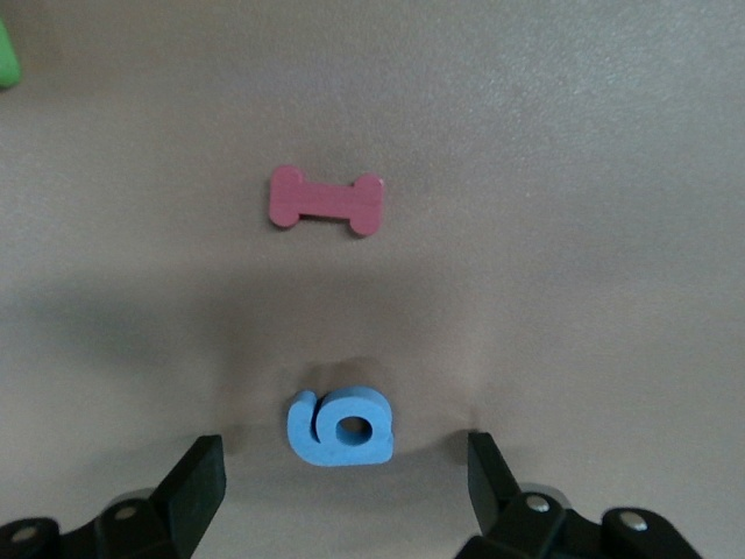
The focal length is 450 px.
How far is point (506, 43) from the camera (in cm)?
12.7
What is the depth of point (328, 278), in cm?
14.1
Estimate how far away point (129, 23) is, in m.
0.129
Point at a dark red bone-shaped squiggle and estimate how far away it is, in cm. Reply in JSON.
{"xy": [327, 199], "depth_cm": 12.8}
